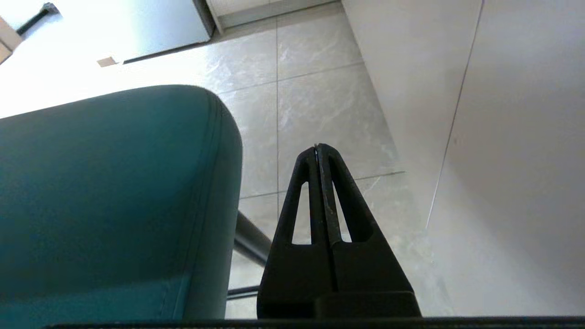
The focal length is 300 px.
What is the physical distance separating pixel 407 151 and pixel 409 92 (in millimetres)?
159

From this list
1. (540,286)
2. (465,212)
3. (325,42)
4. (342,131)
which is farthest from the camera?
(325,42)

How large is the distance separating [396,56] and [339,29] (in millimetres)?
899

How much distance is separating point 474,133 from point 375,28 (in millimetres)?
591

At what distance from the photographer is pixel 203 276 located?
15.7 cm

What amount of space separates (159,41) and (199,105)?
170.9 cm

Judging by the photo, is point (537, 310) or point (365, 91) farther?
point (365, 91)

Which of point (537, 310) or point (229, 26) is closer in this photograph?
point (537, 310)

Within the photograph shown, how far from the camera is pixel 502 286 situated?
12.91 inches

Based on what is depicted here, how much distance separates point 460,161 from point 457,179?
34mm

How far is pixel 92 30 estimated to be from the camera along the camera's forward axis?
1.588 m

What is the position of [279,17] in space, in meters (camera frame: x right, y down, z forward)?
(-0.084, -0.816, 1.615)

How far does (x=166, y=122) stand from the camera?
8.41 inches

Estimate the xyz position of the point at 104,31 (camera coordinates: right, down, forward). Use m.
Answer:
(-1.033, -0.733, 1.592)

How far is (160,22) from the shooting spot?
1.562 metres

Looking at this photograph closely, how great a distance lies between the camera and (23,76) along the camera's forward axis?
6.551ft

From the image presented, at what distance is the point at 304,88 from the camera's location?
1.212 m

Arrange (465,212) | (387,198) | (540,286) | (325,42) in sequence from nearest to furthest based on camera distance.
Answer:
(540,286), (465,212), (387,198), (325,42)

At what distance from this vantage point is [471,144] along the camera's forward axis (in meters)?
0.344

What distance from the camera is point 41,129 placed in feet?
0.815

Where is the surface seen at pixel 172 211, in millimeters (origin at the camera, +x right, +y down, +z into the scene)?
(-70, 27, 169)

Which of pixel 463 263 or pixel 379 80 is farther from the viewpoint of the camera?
pixel 379 80

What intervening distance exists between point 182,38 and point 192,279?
176.7cm
